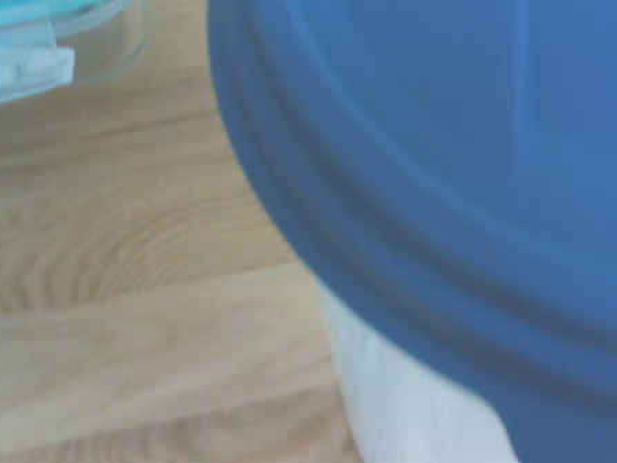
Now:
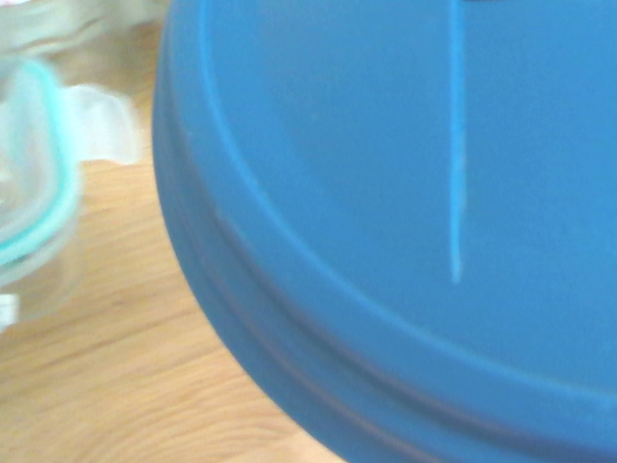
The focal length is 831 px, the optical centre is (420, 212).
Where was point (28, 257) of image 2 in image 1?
[89, 9]
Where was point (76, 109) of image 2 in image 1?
out of view
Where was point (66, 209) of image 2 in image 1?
out of view
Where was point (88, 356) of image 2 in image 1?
[147, 132]
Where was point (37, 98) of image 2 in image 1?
out of view
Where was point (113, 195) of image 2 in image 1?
out of view
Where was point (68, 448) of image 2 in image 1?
[118, 224]
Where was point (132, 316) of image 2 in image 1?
[196, 98]
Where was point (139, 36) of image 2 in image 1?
out of view
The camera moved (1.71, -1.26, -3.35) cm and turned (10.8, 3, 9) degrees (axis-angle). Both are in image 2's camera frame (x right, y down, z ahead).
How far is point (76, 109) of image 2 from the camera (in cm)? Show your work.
Same point in image 1: out of view, so can't triangulate
Depth by eye ≈ 36.4 cm
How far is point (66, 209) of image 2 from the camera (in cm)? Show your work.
Same point in image 1: out of view, so can't triangulate
Depth by eye ≈ 32.2 cm
